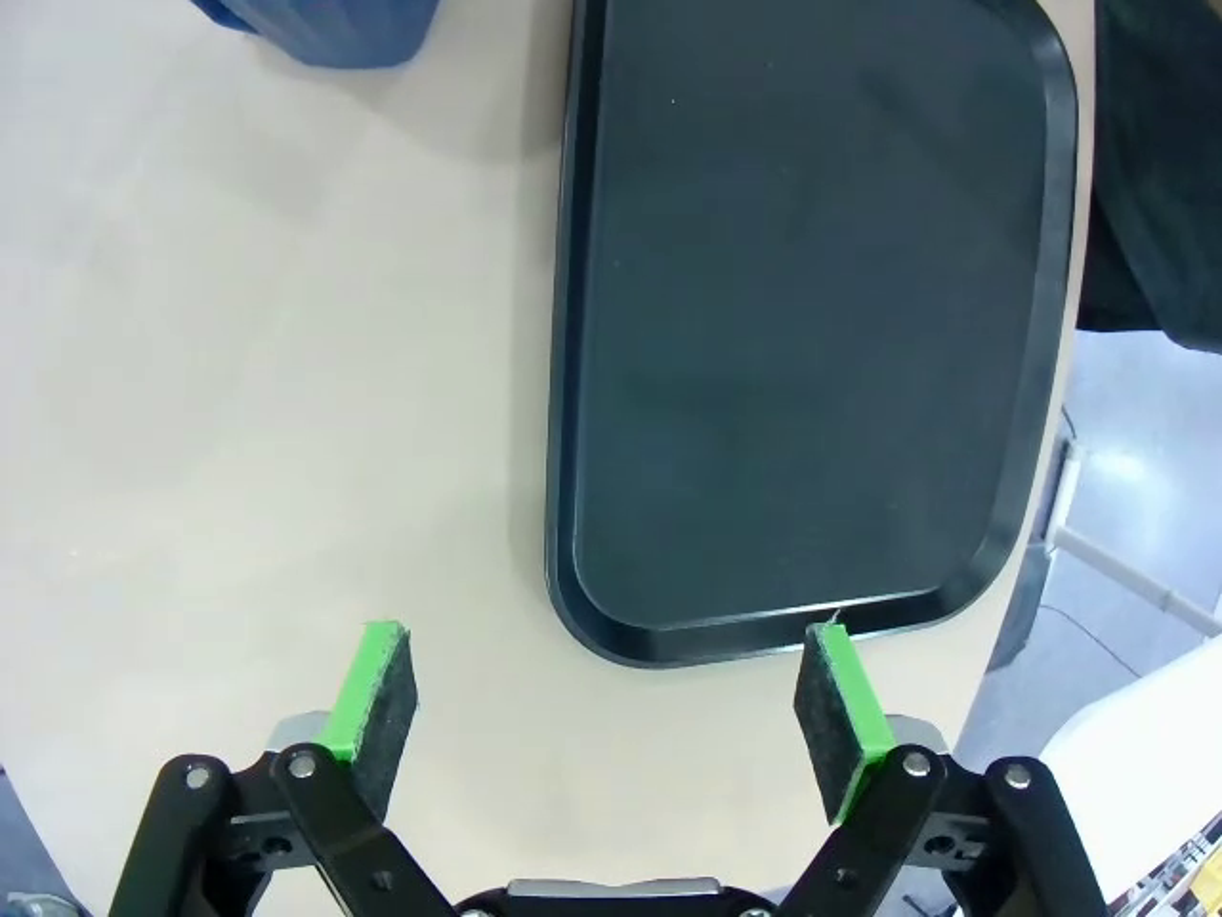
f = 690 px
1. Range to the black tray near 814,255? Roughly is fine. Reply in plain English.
Approximately 27 centimeters.
